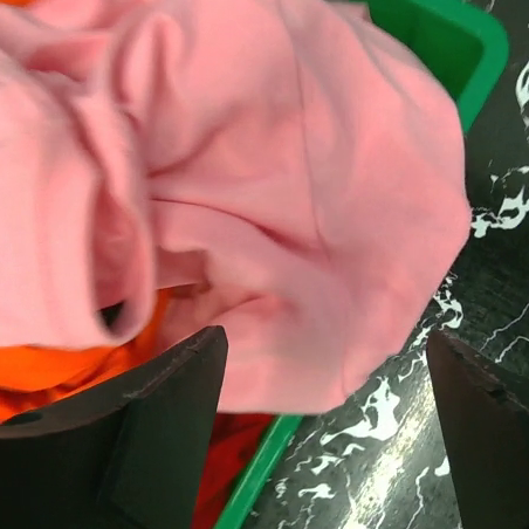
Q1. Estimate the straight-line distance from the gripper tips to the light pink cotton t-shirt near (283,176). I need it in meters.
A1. The light pink cotton t-shirt near (283,176) is 0.075m away.

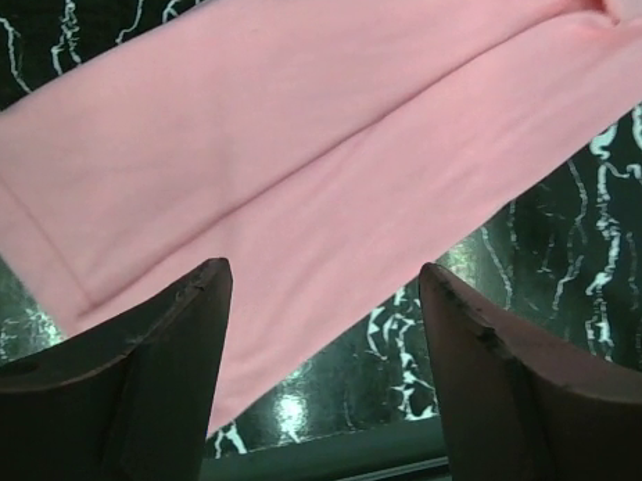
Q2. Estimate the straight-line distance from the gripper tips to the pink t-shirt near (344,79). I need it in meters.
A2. The pink t-shirt near (344,79) is 0.205m away.

